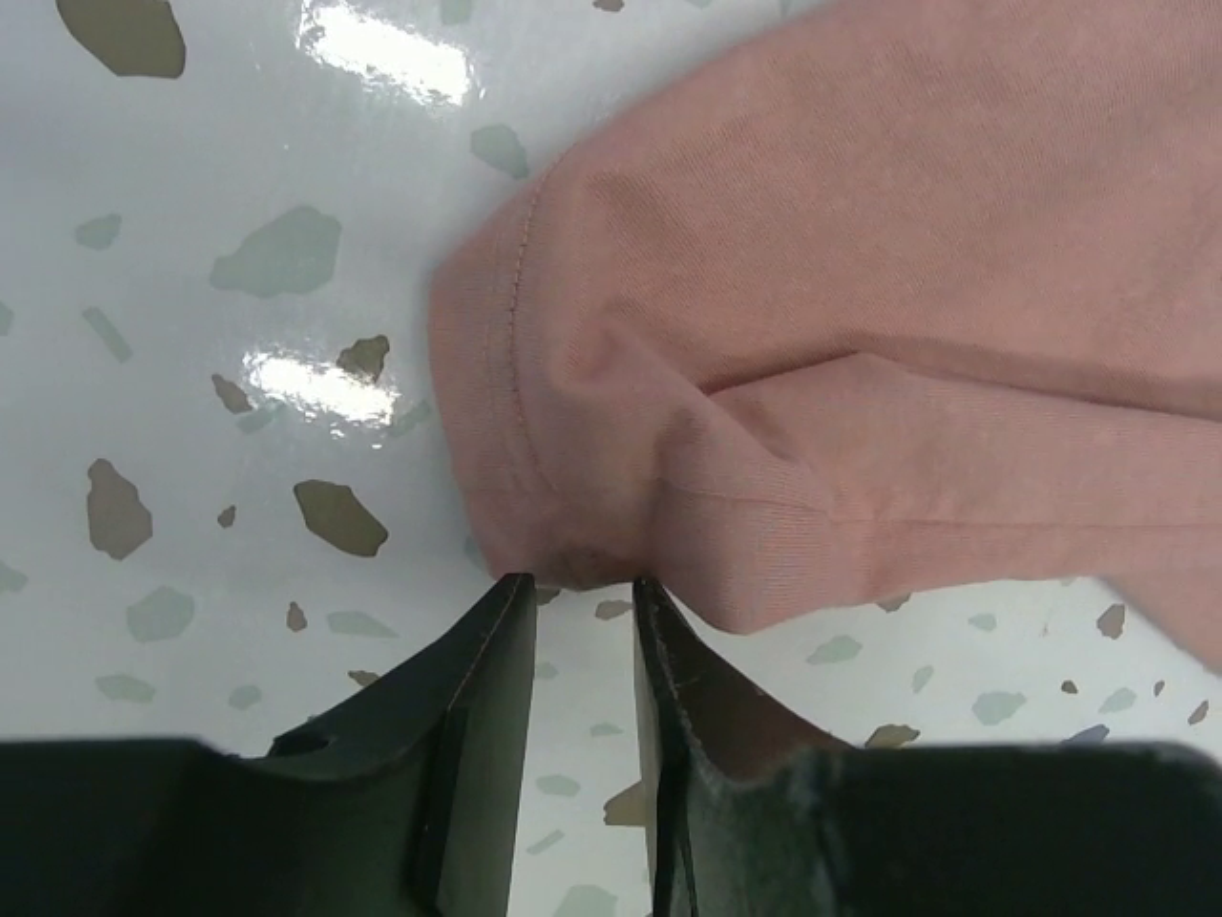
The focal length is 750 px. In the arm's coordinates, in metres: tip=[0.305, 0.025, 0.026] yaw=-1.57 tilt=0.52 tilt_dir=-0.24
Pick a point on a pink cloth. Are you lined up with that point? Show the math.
Pink cloth: pixel (854, 325)
Going straight down, the gripper lands at: (578, 569)
Gap right in the picture ≈ 0.057 m
Gap up in the picture ≈ 0.049 m
Picture right, in the arm's axes = (cos(yaw), sin(yaw)) = (cos(-1.57), sin(-1.57)) = (0.001, -1.000)
Picture up, in the arm's axes = (-sin(yaw), cos(yaw)) = (1.000, 0.001)
Move = gap right × picture right + gap up × picture up = 0.057 × (0.001, -1.000) + 0.049 × (1.000, 0.001) = (0.049, -0.057) m
Goal = tip + move = (0.305, 0.025) + (0.049, -0.057) = (0.354, -0.032) m
Length of the move = √(0.049² + (-0.057)²) = 0.075 m
Lined up (within 0.02 m)? 0.075 ≥ 0.02, so no
